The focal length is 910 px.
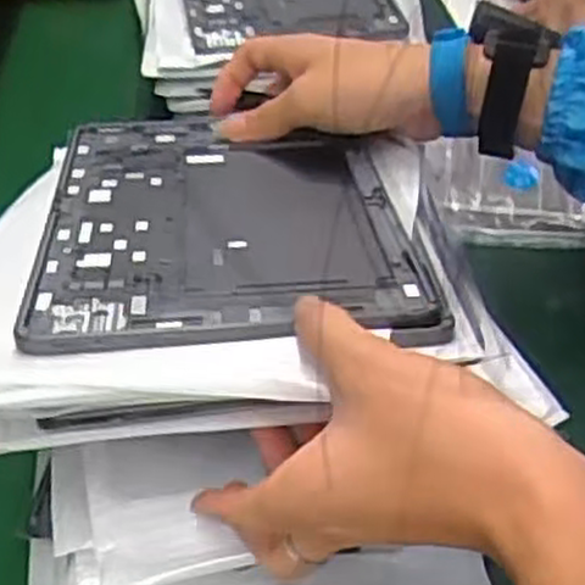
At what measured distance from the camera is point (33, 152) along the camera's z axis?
0.963m

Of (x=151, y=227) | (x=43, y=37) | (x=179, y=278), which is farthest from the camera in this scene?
(x=43, y=37)

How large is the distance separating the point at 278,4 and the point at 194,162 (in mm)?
233

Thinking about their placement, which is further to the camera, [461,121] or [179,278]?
[461,121]

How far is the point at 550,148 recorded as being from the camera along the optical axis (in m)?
0.499

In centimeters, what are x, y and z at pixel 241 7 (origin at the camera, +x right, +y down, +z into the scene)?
(-3.5, -21.0, 72.0)

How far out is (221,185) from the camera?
51.5 cm

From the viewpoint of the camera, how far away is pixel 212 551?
395 mm

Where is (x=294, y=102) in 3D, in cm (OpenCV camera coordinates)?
(0.2, -10.4, 52.7)

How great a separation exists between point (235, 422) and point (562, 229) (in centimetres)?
31.5

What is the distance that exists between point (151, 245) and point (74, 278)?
0.141 ft

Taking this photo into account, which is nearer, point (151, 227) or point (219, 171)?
point (151, 227)

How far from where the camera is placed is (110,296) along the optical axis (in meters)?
0.402

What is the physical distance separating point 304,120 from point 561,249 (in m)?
0.194

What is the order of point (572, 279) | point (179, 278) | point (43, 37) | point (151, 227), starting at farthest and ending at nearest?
point (43, 37) > point (572, 279) > point (151, 227) > point (179, 278)

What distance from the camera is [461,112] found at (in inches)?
20.16

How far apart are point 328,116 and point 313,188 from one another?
0.150 ft

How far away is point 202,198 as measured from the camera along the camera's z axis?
49.8 centimetres

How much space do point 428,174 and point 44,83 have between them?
0.442 m

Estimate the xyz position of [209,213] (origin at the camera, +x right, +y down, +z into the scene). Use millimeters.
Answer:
(-41, -39, 476)

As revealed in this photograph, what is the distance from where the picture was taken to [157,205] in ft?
1.595

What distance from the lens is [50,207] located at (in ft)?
1.569
